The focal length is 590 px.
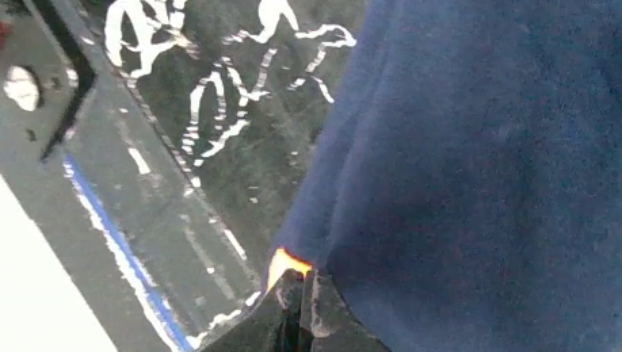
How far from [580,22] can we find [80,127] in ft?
0.701

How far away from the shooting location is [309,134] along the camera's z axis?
0.609 ft

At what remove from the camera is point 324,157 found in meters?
0.175

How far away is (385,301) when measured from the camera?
0.159 m

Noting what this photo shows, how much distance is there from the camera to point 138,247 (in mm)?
264

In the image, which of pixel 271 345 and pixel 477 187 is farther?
pixel 477 187

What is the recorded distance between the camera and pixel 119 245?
10.73 inches

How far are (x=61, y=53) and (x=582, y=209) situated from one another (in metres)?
0.209

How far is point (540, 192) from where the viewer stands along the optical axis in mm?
134

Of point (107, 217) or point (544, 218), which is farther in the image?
point (107, 217)

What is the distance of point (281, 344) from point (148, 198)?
172mm

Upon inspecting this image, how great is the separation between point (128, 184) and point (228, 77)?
0.274 ft

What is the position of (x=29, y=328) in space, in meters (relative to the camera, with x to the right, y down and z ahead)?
(-0.175, 0.095, 0.365)

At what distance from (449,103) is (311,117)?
5.3 cm

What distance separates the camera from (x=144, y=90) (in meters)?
0.229

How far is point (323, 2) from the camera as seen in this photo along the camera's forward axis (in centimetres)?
16.9

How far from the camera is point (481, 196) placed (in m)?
0.142

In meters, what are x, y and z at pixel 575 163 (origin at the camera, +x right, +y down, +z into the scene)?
(0.058, -0.003, 0.128)

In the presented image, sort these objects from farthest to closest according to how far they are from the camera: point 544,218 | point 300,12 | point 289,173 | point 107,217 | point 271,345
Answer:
point 107,217
point 289,173
point 300,12
point 544,218
point 271,345

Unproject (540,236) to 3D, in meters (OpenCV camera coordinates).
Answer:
(0.054, 0.014, 0.136)

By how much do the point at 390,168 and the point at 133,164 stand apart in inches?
5.34

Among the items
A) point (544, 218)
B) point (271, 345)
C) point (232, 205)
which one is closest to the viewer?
point (271, 345)
